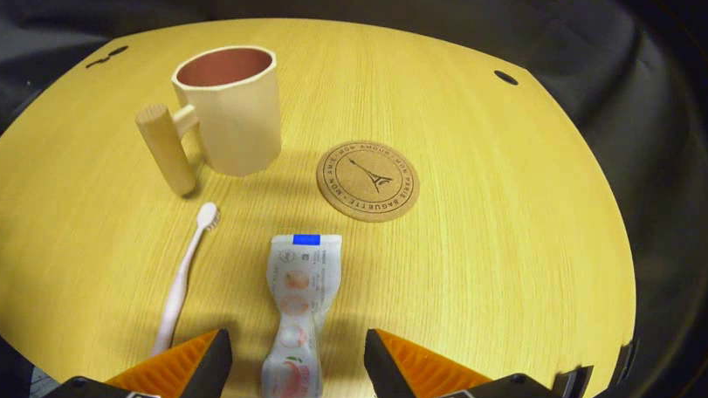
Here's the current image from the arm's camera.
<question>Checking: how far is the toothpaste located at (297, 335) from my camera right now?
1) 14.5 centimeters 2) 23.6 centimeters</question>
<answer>1</answer>
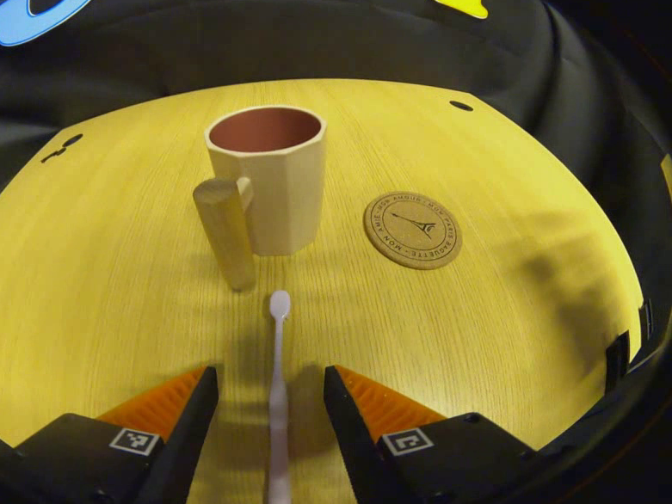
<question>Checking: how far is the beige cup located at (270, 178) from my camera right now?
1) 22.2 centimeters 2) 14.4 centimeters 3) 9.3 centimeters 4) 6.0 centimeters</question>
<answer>2</answer>
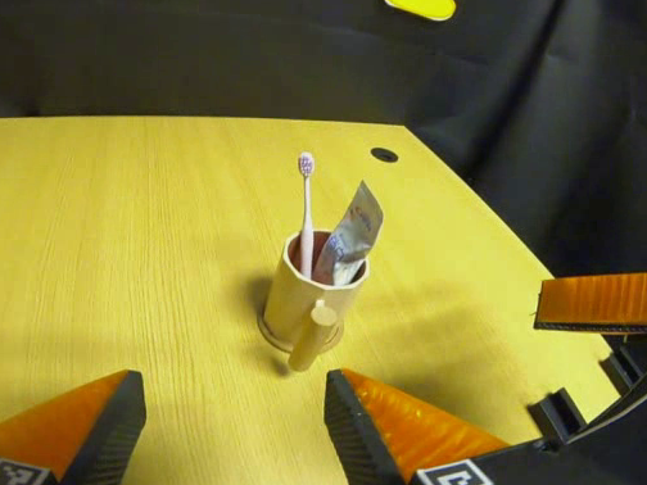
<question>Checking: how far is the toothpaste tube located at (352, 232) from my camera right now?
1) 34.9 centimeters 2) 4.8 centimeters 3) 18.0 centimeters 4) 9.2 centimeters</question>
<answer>1</answer>
